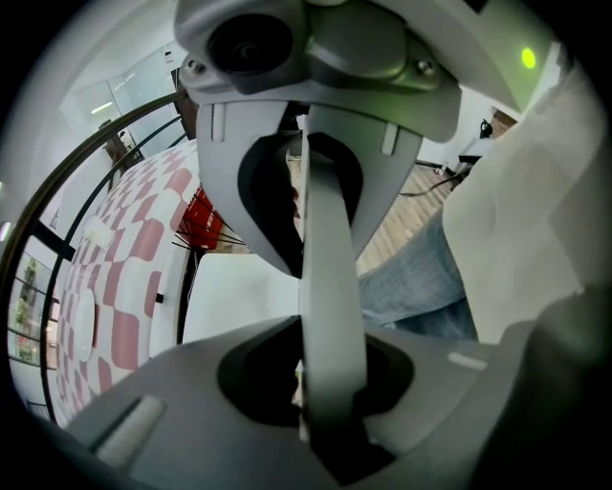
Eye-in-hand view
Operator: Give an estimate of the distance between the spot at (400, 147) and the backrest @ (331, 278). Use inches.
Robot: About 2 inches
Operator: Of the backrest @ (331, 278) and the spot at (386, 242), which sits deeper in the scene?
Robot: The spot at (386, 242)
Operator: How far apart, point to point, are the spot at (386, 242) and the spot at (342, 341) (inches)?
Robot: About 45 inches
